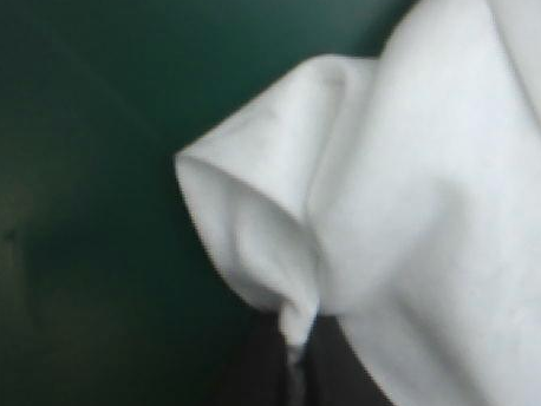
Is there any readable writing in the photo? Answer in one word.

No

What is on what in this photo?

A white cloth is on a dark green surface.

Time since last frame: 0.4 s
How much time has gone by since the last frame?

0.4 s

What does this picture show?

A blurry close-up shows a folded and bunched white cloth against a dark green surface.

Depth estimate for the point at (273, 266), please. (in cm) Digits only.

10.9

